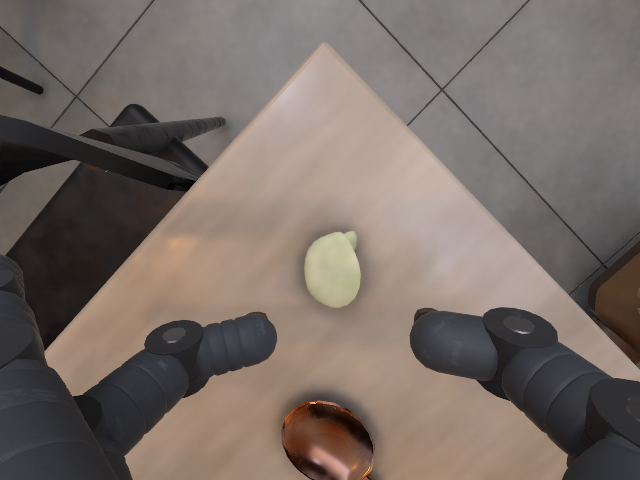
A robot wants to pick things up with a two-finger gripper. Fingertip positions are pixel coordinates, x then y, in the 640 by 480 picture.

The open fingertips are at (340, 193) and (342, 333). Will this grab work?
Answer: Yes

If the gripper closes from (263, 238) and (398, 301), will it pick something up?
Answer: Yes

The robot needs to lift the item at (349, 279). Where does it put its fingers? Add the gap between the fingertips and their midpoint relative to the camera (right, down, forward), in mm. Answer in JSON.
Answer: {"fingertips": [[280, 268], [381, 263]], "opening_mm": 47, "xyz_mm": [5, 12, 167]}

